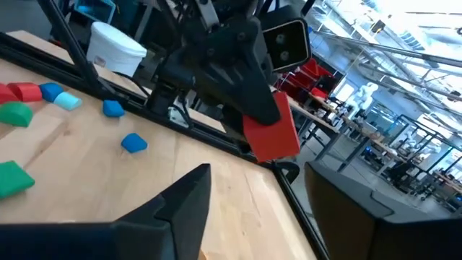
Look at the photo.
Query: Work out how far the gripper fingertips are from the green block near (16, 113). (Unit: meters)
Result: 0.384 m
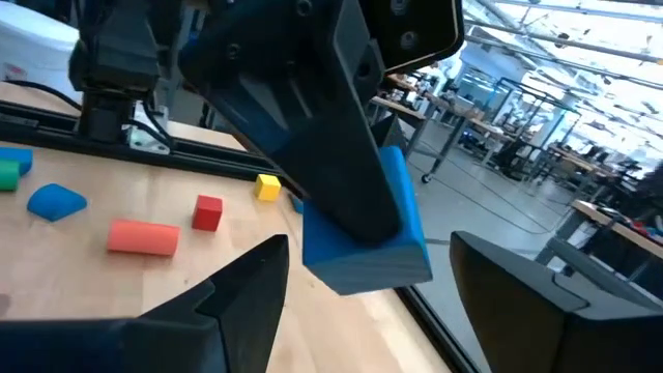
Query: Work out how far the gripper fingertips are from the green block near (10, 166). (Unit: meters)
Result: 0.391 m
